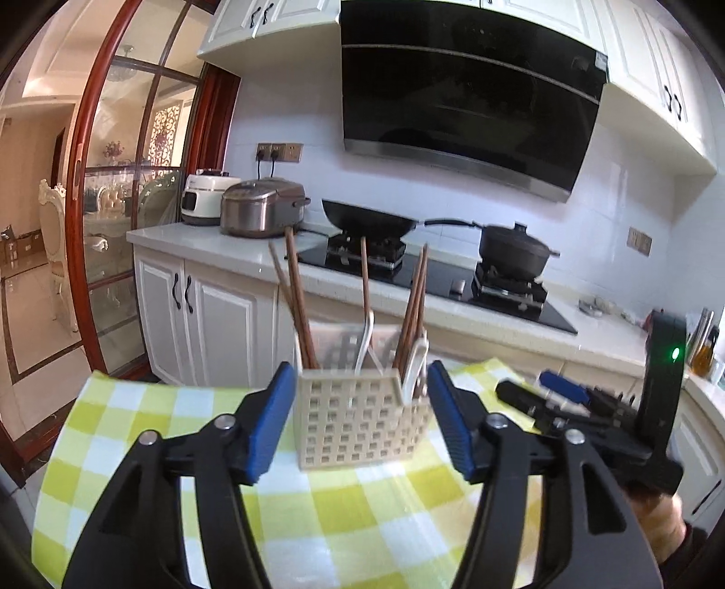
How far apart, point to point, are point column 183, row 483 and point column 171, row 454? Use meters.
Approx. 0.239 meters.
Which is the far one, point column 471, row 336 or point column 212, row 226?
Point column 212, row 226.
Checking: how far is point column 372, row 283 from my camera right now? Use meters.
Approx. 0.641 meters.
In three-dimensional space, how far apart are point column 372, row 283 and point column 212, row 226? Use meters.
Approx. 0.825 meters.
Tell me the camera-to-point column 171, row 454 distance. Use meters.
Approx. 0.061 meters.
